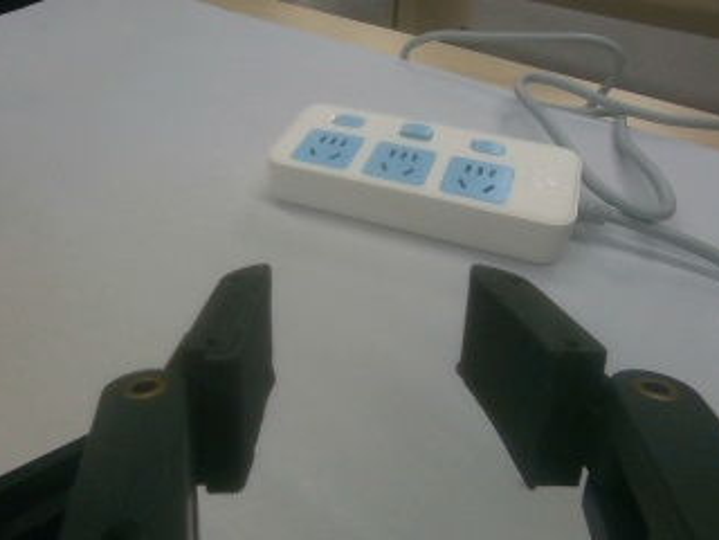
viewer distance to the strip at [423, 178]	26 cm
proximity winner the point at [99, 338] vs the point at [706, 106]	The point at [99, 338]
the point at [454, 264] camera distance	26 cm
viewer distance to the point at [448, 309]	24 cm
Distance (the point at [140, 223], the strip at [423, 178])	16 cm
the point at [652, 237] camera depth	26 cm
